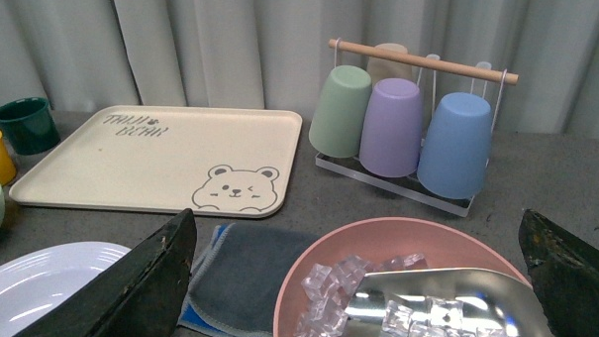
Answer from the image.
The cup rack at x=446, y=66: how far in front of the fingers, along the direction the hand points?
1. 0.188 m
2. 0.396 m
2. 0.396 m

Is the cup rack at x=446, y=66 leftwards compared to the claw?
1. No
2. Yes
1. No

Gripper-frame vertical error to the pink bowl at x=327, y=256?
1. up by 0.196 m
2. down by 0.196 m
2. down by 0.196 m

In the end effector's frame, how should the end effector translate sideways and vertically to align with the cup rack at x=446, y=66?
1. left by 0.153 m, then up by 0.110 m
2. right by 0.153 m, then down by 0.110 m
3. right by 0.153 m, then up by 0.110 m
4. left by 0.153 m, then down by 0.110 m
2. right by 0.153 m, then down by 0.110 m

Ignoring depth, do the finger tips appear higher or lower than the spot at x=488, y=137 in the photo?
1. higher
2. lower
2. lower

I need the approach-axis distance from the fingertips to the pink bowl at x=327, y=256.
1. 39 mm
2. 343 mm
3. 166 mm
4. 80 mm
3. 166 mm

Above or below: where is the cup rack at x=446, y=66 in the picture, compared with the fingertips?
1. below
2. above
2. above

